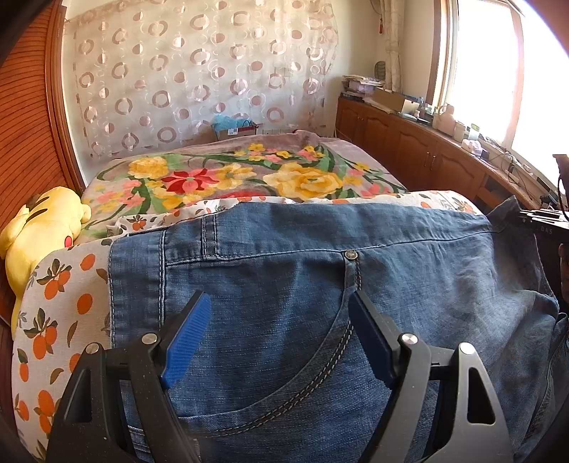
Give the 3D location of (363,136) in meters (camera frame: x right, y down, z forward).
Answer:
(0.708, -0.874, 1.615)

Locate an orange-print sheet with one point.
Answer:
(53, 302)

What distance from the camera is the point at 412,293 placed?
0.151 meters

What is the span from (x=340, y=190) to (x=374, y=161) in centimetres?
45.6

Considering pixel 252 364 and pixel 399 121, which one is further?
pixel 399 121

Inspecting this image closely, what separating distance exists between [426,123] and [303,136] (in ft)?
3.319

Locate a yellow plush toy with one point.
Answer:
(39, 220)

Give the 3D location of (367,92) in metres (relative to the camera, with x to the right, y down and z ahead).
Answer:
(0.747, -1.255, 1.453)

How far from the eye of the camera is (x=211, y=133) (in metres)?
1.582

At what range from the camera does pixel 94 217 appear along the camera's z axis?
0.512 m

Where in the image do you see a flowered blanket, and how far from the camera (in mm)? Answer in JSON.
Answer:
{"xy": [249, 178], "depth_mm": 799}

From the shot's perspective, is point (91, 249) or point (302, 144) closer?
point (91, 249)

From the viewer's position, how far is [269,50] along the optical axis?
4.094 ft

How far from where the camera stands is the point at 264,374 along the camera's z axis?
0.372 feet

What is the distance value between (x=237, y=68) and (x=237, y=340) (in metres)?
1.845

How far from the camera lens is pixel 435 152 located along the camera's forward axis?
105.3 cm

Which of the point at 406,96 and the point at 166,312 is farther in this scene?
the point at 406,96

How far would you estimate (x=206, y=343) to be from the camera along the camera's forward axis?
0.394 feet

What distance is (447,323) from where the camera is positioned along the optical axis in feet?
0.447

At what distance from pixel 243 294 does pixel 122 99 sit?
1.872m
